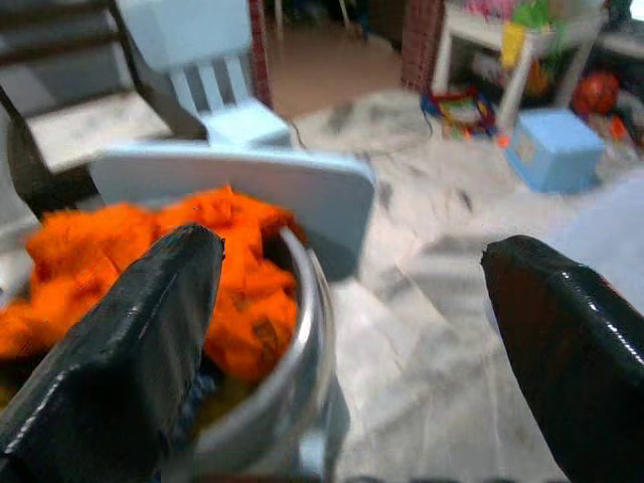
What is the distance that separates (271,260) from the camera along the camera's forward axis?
1.592 ft

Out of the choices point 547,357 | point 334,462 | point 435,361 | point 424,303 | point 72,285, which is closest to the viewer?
point 547,357

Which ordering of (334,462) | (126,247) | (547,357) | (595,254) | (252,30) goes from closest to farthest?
1. (547,357)
2. (595,254)
3. (126,247)
4. (334,462)
5. (252,30)

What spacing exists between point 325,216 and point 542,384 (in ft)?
1.47

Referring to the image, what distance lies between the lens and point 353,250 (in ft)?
1.78

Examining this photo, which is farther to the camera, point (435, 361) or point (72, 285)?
point (435, 361)

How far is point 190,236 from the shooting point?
8.7 centimetres

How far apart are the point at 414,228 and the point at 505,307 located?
49.41 inches

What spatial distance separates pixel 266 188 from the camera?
1.676ft

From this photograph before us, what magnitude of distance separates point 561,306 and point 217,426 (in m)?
0.31

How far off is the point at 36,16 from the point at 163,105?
33.8 centimetres

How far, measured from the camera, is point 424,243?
4.180ft

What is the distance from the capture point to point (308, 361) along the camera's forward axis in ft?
1.26

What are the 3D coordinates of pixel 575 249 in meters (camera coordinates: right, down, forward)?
(0.134, 0.005, 0.214)

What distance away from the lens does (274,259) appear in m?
0.48

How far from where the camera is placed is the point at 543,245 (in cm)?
9.0

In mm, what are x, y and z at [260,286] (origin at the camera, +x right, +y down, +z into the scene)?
(-59, 45, 388)

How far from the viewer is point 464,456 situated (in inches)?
32.92

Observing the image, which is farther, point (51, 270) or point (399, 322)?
point (399, 322)

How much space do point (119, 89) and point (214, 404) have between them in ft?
3.64

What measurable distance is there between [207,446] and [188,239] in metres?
0.28

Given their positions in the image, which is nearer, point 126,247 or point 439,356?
point 126,247

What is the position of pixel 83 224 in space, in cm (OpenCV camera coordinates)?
(-24.7, -1.5, 41.8)
